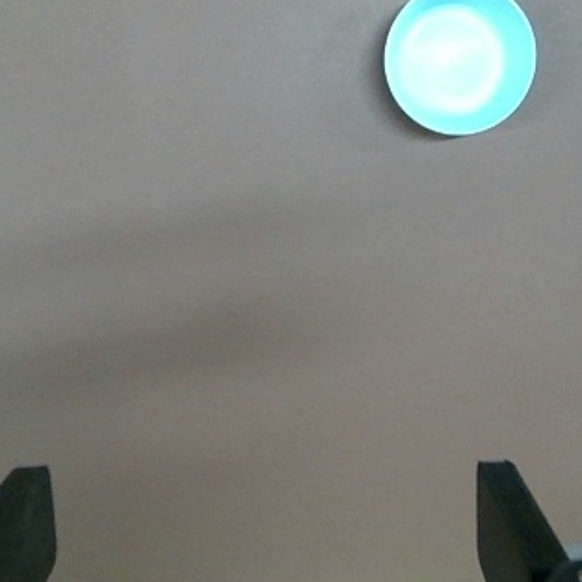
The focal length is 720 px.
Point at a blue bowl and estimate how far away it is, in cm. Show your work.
Position in the image: (460, 52)
Edges: (385, 57), (534, 57)
Apparent span = 534 - 385 = 149 px
True span ≈ 11.9 cm
Distance = focal length * true span / apparent span = 720 * 11.9 / 149 = 57.5 cm
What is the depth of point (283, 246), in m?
0.625
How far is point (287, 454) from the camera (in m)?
0.653
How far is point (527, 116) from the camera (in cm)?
61.0
